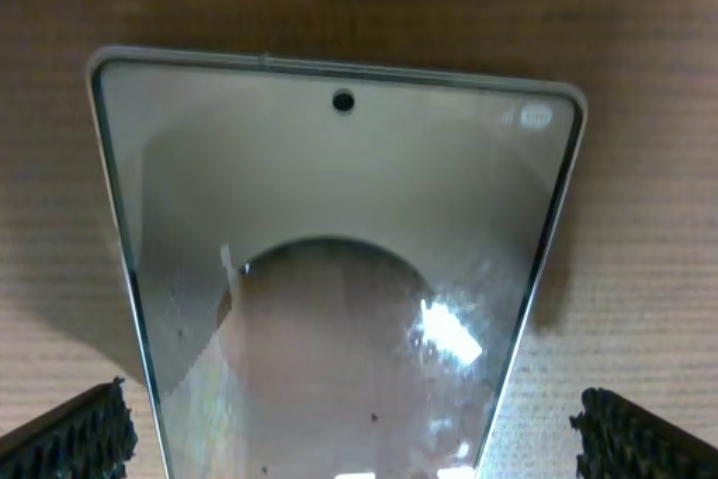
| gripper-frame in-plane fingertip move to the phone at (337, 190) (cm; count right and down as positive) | [-0.4, -4.6] |
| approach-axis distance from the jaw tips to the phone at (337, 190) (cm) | 0.7 |
